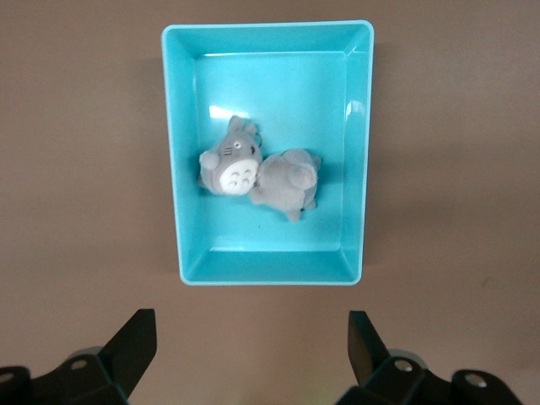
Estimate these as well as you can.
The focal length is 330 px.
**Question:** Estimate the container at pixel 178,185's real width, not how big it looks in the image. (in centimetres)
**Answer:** 24.3 centimetres

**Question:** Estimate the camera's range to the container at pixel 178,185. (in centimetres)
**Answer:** 42.1 centimetres

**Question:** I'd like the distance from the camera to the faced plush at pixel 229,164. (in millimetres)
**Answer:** 426 millimetres

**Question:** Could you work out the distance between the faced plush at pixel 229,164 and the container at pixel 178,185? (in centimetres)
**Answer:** 7.0 centimetres

